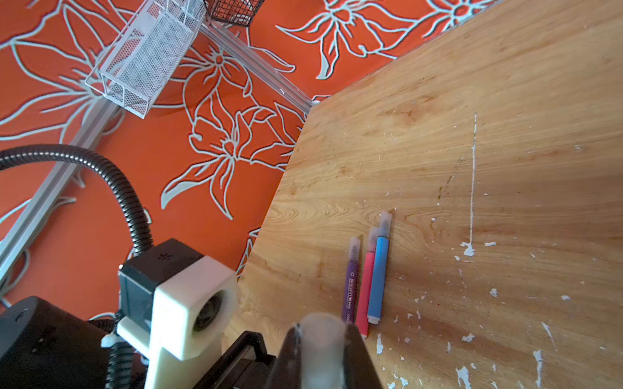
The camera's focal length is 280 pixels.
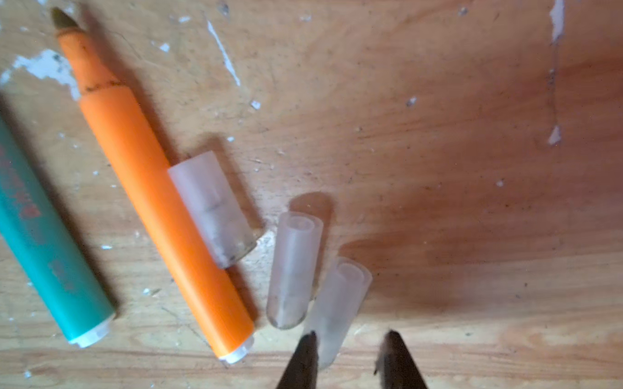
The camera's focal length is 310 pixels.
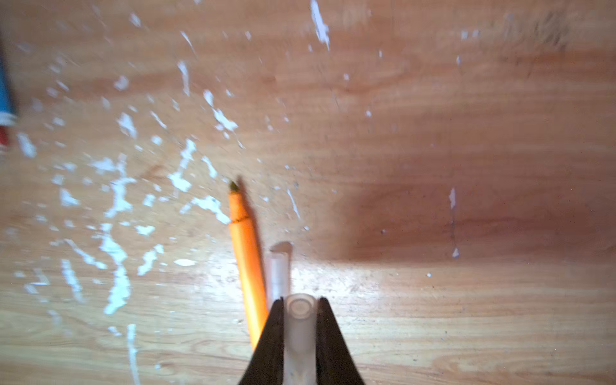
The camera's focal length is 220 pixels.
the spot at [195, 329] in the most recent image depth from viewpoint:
16.9 cm.
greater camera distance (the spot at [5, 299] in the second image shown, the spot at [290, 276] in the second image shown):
The spot at [5, 299] in the second image shown.
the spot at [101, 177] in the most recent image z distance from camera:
17.3 cm.
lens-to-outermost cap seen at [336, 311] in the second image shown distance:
11.2 cm.
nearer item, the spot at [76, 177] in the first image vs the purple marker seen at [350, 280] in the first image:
The purple marker seen at [350, 280] in the first image.
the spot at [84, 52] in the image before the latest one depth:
10.4 cm.
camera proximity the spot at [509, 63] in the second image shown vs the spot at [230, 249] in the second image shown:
The spot at [509, 63] in the second image shown.
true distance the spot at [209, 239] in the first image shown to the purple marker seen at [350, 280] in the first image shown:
47.1 cm.
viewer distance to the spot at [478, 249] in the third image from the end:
27.1 cm.
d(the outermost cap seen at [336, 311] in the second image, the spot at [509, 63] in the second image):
9.6 cm.
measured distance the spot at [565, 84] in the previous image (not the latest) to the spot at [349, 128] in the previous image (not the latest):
6.9 cm.
